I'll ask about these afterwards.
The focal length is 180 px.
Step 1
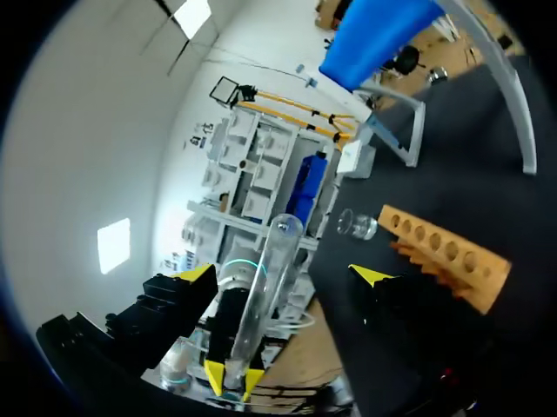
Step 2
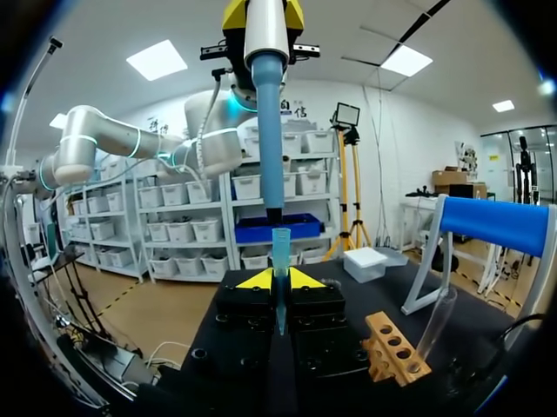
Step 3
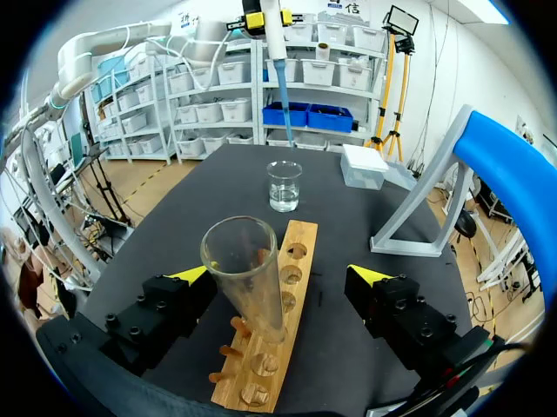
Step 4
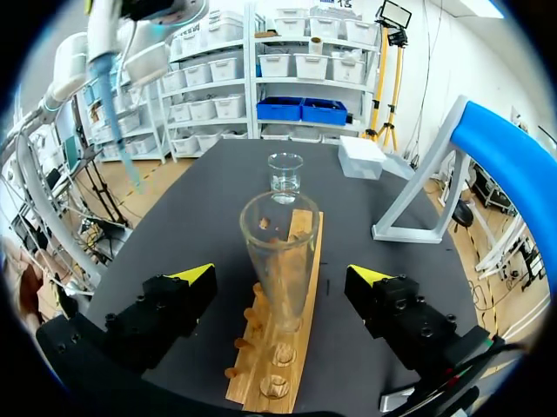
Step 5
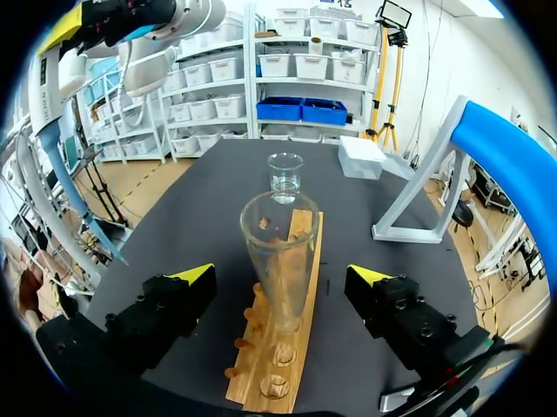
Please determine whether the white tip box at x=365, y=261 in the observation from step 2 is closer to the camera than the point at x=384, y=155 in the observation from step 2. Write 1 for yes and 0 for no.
1
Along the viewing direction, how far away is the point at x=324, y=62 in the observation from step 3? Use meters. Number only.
1.15
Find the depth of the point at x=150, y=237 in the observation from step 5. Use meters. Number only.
0.29
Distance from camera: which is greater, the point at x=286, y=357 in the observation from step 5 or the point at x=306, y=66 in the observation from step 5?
point at x=306, y=66 in the observation from step 5
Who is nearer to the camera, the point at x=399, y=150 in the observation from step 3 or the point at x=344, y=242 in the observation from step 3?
point at x=344, y=242 in the observation from step 3
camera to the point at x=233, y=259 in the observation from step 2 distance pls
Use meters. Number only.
1.81
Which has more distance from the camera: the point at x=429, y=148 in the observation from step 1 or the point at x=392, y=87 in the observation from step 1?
point at x=392, y=87 in the observation from step 1
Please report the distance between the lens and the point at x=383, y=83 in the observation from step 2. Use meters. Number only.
2.15
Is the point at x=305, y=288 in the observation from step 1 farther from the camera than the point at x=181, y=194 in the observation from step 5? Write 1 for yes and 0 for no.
1
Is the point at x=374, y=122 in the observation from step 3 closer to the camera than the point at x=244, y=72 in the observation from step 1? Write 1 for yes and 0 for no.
1
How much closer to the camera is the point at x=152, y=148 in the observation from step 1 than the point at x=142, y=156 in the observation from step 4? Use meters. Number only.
0.31
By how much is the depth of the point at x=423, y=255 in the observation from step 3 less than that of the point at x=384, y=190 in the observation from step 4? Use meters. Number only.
0.14
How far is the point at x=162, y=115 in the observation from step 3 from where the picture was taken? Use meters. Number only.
2.23
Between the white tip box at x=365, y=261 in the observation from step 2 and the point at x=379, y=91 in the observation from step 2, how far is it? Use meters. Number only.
3.03
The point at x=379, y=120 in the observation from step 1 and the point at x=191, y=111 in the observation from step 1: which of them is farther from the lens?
point at x=191, y=111 in the observation from step 1
